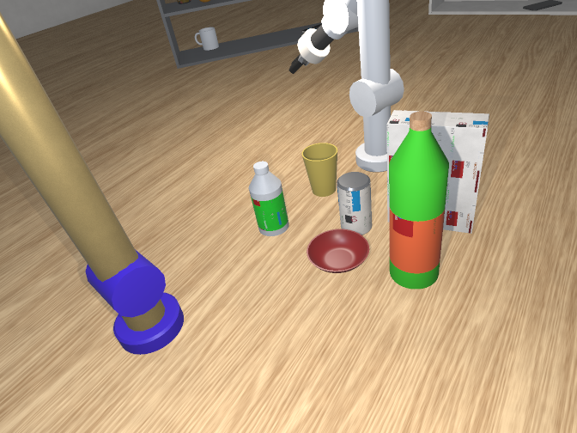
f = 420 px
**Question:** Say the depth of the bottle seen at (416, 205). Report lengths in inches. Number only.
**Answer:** 25.1

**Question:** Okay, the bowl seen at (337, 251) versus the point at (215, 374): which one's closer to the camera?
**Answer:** point at (215, 374)

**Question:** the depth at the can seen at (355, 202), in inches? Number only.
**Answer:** 32.5

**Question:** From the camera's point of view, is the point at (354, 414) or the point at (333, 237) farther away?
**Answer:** point at (333, 237)

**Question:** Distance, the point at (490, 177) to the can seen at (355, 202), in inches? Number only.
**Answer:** 14.8

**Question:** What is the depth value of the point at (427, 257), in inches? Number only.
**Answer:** 27.6

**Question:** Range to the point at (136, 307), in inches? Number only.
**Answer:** 26.3

